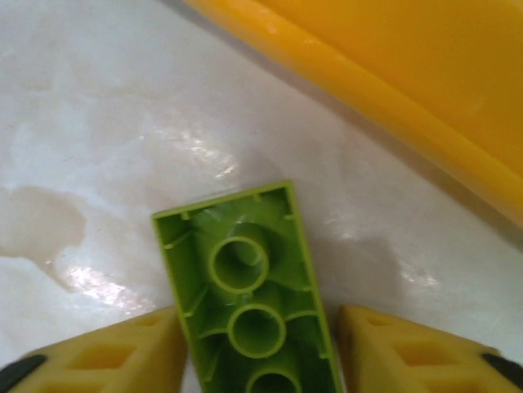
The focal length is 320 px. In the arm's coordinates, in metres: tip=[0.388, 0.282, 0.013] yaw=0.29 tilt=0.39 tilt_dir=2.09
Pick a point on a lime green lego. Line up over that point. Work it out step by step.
Lime green lego: pixel (249, 286)
Going straight down, the gripper lands at: (263, 321)
Offset right in the image: about -0.001 m
Offset up in the image: about 0.017 m
Image right, in the arm's axes = (cos(yaw), sin(yaw)) = (cos(0.29), sin(0.29)) = (0.958, 0.286)
Image up, in the arm's axes = (-sin(yaw), cos(yaw)) = (-0.286, 0.958)
Move = offset right * image right + offset up * image up = -0.001 * (0.958, 0.286) + 0.017 * (-0.286, 0.958) = (-0.006, 0.016) m
New position = tip + move = (0.388, 0.282) + (-0.006, 0.016) = (0.382, 0.298) m
Distance to move = sqrt((-0.006)^2 + 0.016^2) = 0.017 m
Lined up to begin with (within 0.02 m)? 0.017 < 0.02, so yes
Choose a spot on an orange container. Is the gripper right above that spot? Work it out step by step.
Orange container: pixel (392, 90)
Going straight down, the gripper lands at: (263, 321)
Offset right in the image: about 0.025 m
Offset up in the image: about 0.056 m
Image right, in the arm's axes = (cos(yaw), sin(yaw)) = (cos(0.29), sin(0.29)) = (0.958, 0.286)
Image up, in the arm's axes = (-sin(yaw), cos(yaw)) = (-0.286, 0.958)
Move = offset right * image right + offset up * image up = 0.025 * (0.958, 0.286) + 0.056 * (-0.286, 0.958) = (0.008, 0.061) m
New position = tip + move = (0.388, 0.282) + (0.008, 0.061) = (0.396, 0.343) m
Distance to move = sqrt(0.008^2 + 0.061^2) = 0.062 m
Lined up (within 0.02 m)? 0.062 >= 0.02, so no
